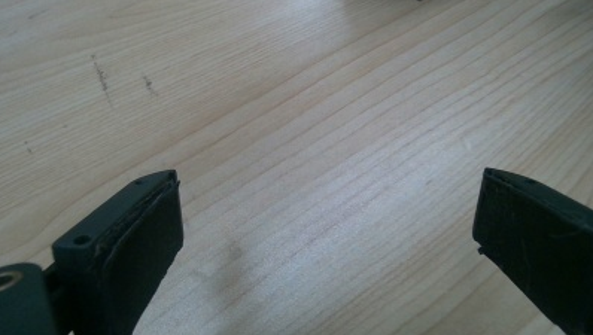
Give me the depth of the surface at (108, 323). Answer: 6.1cm
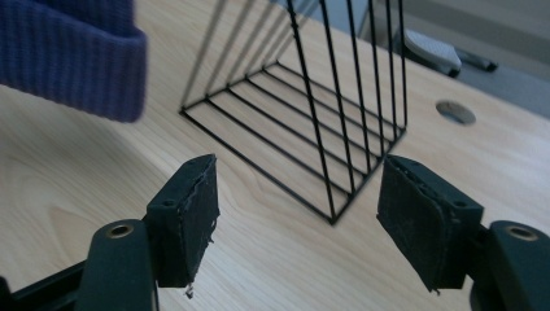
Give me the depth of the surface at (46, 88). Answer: 18.9cm
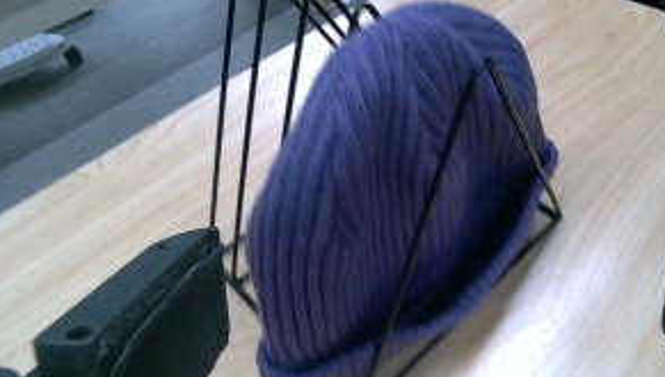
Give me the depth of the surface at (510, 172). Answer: 26.7cm
